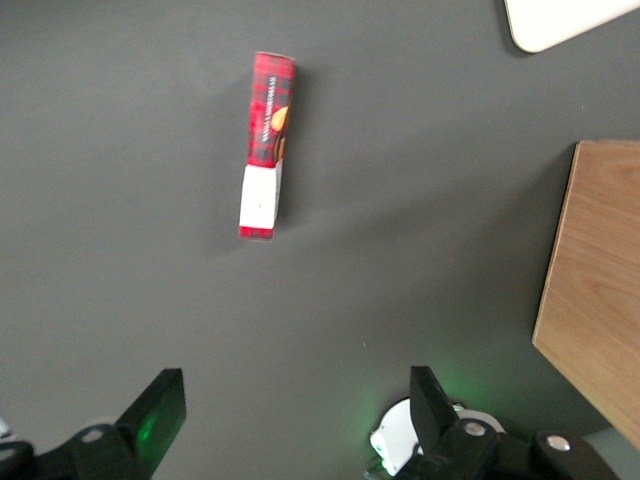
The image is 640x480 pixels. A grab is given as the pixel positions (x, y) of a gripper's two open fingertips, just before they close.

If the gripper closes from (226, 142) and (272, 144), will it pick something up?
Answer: No

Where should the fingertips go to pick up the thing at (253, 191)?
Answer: [[242, 147], [287, 154]]

